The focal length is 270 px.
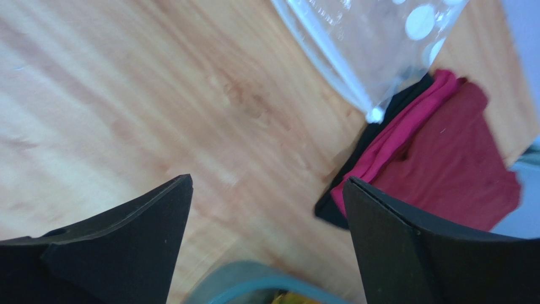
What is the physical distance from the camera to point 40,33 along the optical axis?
206 mm

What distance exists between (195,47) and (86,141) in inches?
4.99

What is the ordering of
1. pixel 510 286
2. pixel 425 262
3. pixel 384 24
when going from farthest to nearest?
pixel 384 24 → pixel 425 262 → pixel 510 286

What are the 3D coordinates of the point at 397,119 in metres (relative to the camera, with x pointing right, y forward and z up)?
(0.154, 0.318, 0.037)

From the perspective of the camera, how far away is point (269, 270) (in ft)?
1.02

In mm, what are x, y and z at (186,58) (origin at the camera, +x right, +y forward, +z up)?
(-73, 246, 84)

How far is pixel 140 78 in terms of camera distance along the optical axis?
0.777 feet

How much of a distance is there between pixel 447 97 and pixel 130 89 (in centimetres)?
34.4

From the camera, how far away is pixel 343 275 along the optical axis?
1.248 ft

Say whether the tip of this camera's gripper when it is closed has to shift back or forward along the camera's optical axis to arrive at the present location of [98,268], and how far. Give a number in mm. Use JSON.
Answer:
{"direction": "back", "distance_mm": 80}

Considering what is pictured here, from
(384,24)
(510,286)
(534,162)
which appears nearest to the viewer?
(510,286)

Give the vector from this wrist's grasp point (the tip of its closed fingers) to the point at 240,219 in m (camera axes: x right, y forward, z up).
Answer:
(-0.029, 0.155, -0.059)

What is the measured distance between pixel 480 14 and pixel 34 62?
0.49m

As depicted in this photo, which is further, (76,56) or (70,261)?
(76,56)

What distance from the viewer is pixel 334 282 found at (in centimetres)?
37.8

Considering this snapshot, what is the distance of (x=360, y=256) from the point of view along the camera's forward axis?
4.83 inches

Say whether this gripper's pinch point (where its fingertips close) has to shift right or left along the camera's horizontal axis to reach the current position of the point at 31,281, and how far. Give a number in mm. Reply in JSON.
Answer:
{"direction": "left", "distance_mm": 47}

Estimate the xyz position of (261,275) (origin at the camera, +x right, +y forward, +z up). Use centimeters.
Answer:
(-0.5, 26.3, -12.0)

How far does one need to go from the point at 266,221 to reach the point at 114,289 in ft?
0.81

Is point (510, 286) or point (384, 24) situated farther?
point (384, 24)

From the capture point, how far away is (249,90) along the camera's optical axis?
0.894 feet

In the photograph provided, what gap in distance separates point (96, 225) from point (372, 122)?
0.952 ft

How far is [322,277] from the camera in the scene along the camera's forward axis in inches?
14.49

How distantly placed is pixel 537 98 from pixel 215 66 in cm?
50.9

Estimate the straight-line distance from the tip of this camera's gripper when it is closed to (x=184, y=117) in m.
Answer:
0.14

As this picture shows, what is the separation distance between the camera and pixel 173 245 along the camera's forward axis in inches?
4.81
